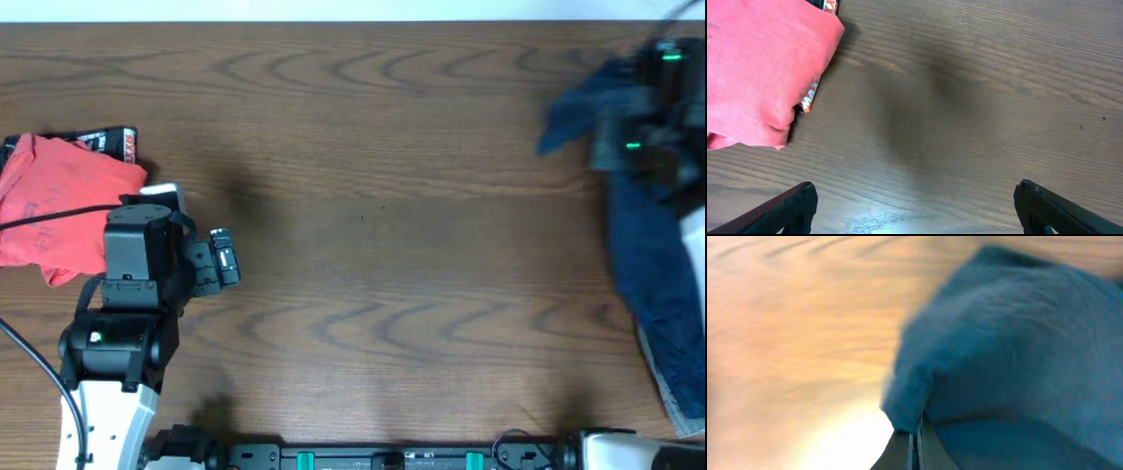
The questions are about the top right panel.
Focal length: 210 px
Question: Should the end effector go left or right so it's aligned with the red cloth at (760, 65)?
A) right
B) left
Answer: B

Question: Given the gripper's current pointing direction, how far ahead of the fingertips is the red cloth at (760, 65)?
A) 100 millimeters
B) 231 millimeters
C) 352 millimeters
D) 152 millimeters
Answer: D

